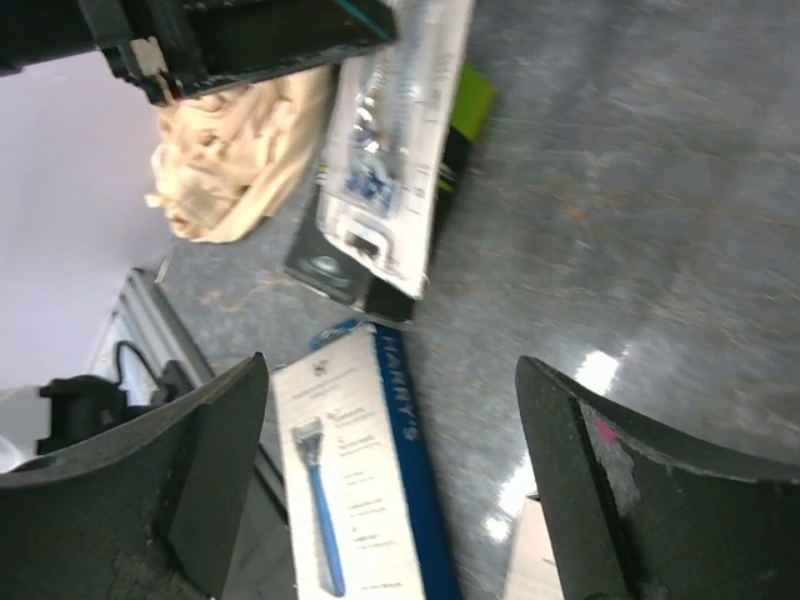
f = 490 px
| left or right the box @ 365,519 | Left |
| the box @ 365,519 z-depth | 31.4 centimeters |
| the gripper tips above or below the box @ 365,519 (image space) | Above |
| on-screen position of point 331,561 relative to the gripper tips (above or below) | Below |
